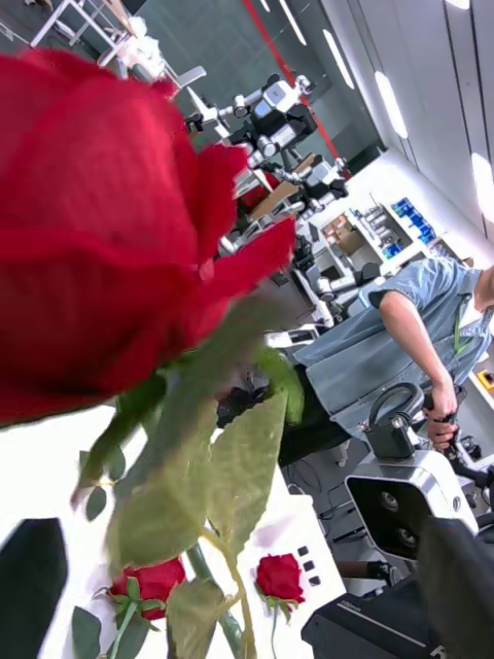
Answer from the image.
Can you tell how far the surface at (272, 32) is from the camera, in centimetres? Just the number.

463.8

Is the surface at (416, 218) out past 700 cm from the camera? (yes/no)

no

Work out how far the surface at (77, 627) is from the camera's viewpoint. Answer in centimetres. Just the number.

42.0

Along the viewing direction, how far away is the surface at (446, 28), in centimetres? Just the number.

342.3

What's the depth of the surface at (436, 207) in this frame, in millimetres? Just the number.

5150

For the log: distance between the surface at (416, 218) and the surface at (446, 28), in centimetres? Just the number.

214.3

